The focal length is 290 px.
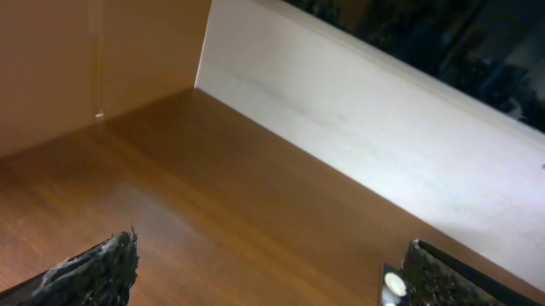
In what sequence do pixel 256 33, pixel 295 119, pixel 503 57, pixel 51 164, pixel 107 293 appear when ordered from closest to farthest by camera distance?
pixel 107 293 < pixel 51 164 < pixel 503 57 < pixel 256 33 < pixel 295 119

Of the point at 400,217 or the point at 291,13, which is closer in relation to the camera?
the point at 291,13

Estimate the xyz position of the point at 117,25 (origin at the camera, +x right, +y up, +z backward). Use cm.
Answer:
(-34.4, 28.5, -63.7)

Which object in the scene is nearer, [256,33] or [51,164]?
[51,164]

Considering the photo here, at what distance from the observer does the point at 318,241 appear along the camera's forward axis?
27.23 inches

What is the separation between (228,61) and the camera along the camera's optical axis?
0.964m

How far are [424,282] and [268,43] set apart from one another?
889 mm

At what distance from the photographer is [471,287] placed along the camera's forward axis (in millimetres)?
67

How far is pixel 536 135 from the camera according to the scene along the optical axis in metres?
0.721

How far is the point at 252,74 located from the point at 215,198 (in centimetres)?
46.6

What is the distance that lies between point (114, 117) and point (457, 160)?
964mm

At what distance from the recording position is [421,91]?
30.71 inches

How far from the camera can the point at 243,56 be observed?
939mm

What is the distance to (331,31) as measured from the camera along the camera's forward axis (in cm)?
80.6

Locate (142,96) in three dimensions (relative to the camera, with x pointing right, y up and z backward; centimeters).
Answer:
(-37.3, 16.3, -82.7)

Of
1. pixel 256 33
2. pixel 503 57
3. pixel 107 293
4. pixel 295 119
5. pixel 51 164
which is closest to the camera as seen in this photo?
pixel 107 293

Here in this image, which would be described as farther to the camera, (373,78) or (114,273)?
(373,78)

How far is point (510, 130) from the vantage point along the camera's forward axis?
2.421 feet

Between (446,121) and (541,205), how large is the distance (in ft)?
1.157

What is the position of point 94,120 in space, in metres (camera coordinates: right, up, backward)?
(-0.438, 0.081, -0.709)

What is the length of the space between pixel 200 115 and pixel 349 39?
1.652 ft

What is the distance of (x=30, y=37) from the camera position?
494mm

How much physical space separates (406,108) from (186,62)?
0.696m
